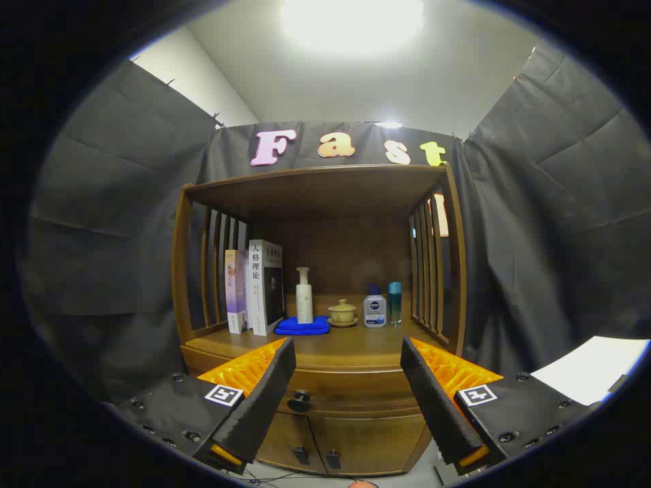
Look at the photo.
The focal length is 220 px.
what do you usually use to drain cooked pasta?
a colander
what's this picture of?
it shows a wooden cabinet holding books, bottles and a lidded cup, with a gripper's two jaws in front and colourful letters above.
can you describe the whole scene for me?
a brown wooden cabinet stands against dark grey sheeting, with a bright light on the ceiling overhead. books, a few bottles, a lidded cup and a folded blue cloth sit on its open shelf. two gripper jaws with orange pads and square markers reach in from the bottom.
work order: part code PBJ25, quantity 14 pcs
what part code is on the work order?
the part code is PBJ25.
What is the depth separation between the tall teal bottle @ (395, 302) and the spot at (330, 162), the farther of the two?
roughly 92.8 cm
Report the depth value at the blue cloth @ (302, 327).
roughly 52.3 cm
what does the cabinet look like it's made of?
brown wood
